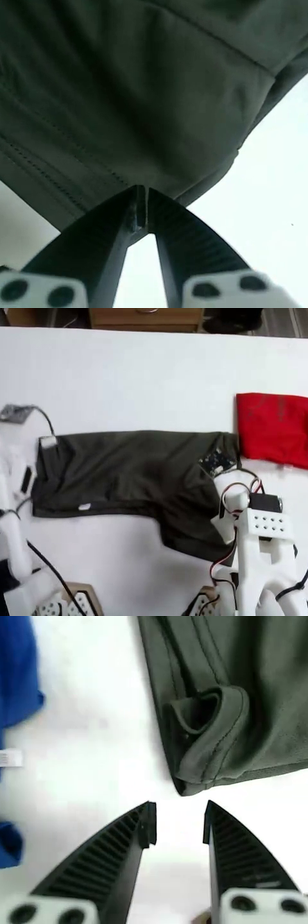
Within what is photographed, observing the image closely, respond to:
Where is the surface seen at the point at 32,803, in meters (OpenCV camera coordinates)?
(-0.079, 0.022, 0.194)

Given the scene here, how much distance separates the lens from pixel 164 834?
7.82 inches

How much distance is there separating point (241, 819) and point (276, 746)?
5.5cm

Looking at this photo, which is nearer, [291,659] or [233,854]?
[233,854]

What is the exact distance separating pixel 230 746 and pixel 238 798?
0.137 feet

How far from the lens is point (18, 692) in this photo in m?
0.153

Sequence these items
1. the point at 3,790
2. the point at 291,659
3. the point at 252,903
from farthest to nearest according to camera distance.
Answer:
the point at 3,790
the point at 291,659
the point at 252,903

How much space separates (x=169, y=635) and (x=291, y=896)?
13.5cm

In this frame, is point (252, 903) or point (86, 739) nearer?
point (252, 903)

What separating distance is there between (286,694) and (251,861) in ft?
0.349

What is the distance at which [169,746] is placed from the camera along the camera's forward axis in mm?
172

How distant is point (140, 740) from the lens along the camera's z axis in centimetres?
17.6

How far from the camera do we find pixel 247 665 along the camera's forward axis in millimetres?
157

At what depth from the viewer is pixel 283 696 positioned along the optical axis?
157 mm

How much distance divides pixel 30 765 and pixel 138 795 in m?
0.069

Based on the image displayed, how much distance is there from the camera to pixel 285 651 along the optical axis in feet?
0.497

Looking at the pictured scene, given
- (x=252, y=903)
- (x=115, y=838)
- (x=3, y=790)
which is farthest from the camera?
(x=3, y=790)

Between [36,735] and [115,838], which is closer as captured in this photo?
[115,838]

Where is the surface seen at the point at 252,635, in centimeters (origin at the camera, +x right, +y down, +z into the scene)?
(5.2, -7.1, 15.2)

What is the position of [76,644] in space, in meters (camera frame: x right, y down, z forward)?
(-0.041, -0.067, 0.158)

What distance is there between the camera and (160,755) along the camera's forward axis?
17.8 cm

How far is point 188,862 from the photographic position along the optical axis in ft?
0.676

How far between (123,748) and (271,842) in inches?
4.71
